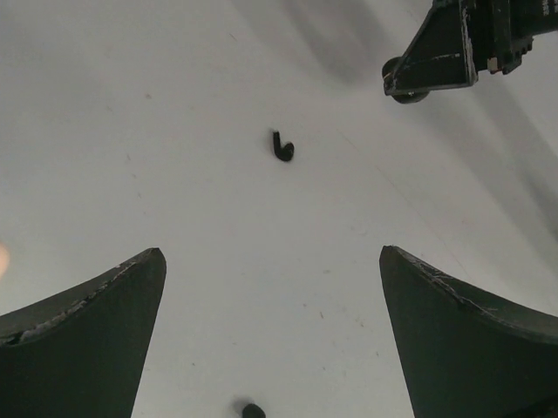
Which is closest to the camera between point (385,103) and point (34,189)?
Answer:
It's point (34,189).
From this vantage point, how far off is point (554,96) (cm)?
Answer:
The camera is 51.9 cm from point (554,96).
Judge whether point (71,367) lies more than 6 cm away from the camera.
Answer:
Yep.
Point (269,229) nearer to the lens than point (67,333)?
Answer:
Nope.
Camera-to-point (68,353) range (cm)?
Answer:
Around 8.2 cm.
